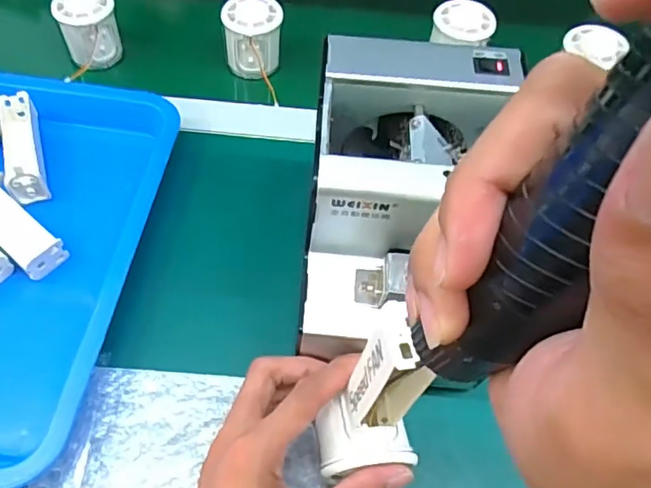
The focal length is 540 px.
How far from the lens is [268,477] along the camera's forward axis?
27.2cm

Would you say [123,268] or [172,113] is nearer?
[123,268]

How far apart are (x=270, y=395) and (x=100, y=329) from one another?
125 mm

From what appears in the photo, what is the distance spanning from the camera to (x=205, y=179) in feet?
1.55

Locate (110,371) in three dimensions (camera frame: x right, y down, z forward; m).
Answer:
(-0.150, 0.089, 0.361)

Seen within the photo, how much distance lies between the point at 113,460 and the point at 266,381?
116 millimetres

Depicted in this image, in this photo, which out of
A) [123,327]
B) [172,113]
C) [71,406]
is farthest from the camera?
[172,113]

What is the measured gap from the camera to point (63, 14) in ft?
1.66

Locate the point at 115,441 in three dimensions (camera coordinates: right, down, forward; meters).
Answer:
(-0.138, 0.129, 0.337)

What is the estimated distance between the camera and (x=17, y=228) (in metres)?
0.39

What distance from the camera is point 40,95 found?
47.0cm

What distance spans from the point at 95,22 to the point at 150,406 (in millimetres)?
373

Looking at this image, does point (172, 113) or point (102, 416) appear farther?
point (172, 113)

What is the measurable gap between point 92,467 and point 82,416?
34 millimetres

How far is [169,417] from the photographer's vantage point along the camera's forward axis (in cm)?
34.9

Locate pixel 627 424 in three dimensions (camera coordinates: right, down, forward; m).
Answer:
(0.051, 0.031, 0.098)

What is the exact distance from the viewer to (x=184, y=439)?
344 mm

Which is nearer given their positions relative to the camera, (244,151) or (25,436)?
(25,436)

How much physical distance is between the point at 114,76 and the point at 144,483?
131.8 cm

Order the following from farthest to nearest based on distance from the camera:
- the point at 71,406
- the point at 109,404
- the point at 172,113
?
the point at 172,113, the point at 109,404, the point at 71,406

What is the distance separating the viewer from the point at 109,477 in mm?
325

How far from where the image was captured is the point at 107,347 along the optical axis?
371 millimetres

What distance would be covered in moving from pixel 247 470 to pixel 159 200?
0.24 metres
